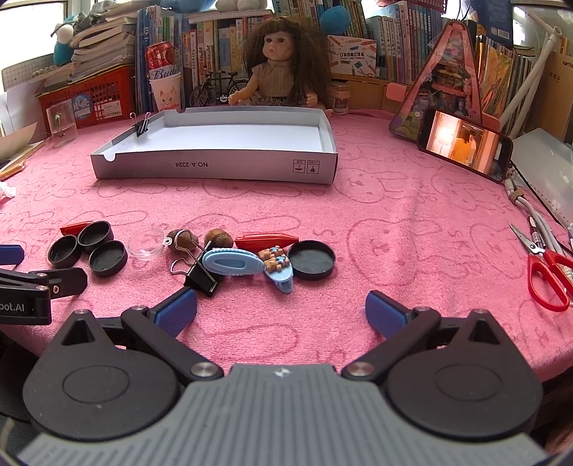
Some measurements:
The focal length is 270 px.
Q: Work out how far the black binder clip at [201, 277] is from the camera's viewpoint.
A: It's about 15.9 centimeters away.
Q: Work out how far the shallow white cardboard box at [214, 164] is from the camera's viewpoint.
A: It's about 26.8 centimeters away.
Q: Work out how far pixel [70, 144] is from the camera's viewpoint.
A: It's about 44.5 centimeters away.
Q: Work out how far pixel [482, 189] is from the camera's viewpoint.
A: It's about 30.4 centimeters away.
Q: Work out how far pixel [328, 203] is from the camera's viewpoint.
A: It's about 25.0 centimeters away.
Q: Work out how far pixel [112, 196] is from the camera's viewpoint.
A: It's about 25.3 centimeters away.
